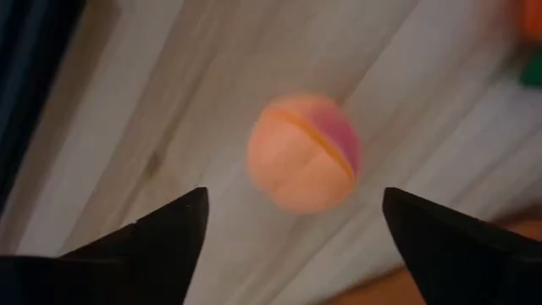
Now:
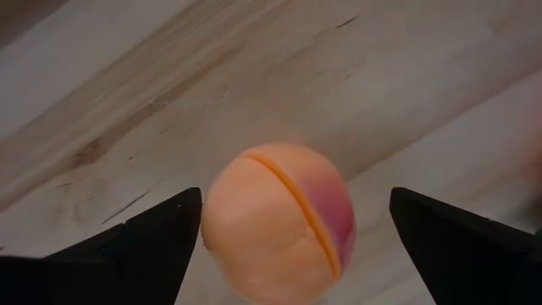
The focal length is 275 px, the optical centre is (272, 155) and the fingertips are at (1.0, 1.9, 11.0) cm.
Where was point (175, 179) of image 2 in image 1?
[219, 154]
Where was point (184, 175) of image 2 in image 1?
[223, 148]
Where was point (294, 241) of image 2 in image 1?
[312, 159]
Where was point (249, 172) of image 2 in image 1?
[271, 124]
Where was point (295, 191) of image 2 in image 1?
[304, 125]
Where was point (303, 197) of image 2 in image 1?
[310, 126]
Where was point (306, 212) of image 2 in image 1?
[315, 136]
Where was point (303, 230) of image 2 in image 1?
[316, 150]
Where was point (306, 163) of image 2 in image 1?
[305, 103]
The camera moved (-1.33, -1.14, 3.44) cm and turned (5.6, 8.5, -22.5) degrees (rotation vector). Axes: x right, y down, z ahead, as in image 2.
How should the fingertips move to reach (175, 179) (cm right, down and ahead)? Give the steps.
In image 1: (219, 154)
Lens distortion: small
With the camera's turn undone = (219, 154) rotated by (-5.6, -8.5, 22.5) degrees = (175, 152)
Parallax in y = 152 - 179 = -27 px
Pixels from centre = 152 - 155 = -3 px
Depth = (focal length * move down - pixels from centre * move ahead) / parallax = (275 * (-1.14) - (-3) * 3.44) / (-27) = (-313.5 - (-10.32)) / (-27) = -303.18 / (-27) = 11.2 cm
Right of the camera = (x - centre x) * depth / focal length = (175 - 272) * 11.2 / 275 = -4.0 cm
Down from the camera = (y - centre y) * depth / focal length = (179 - 155) * 11.2 / 275 = 1.0 cm
Offset = (right, down, depth) - fingertips = (-4.0, 1.0, 11.2) - (1.0, 1.9, 11.0) = (-5.0, -0.9, 0.2) cm
Between the fingers? no
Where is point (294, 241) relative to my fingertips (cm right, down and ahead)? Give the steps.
In image 1: (312, 159)
Lens distortion: small
With the camera's turn undone = (312, 159) rotated by (-5.6, -8.5, 22.5) degrees = (262, 192)
Parallax in y = 192 - 241 = -49 px
Pixels from centre = 192 - 155 = 37 px
Depth = (focal length * move down - pixels from centre * move ahead) / parallax = (275 * (-1.14) - 37 * 3.44) / (-49) = (-313.5 - 127.28) / (-49) = -440.78 / (-49) = 9.0 cm
Right of the camera = (x - centre x) * depth / focal length = (294 - 272) * 9.0 / 275 = 0.7 cm
Down from the camera = (y - centre y) * depth / focal length = (241 - 155) * 9.0 / 275 = 2.8 cm
Offset = (right, down, depth) - fingertips = (0.7, 2.8, 9.0) - (1.0, 1.9, 11.0) = (-0.3, 0.9, -2.0) cm
Between the fingers? yes
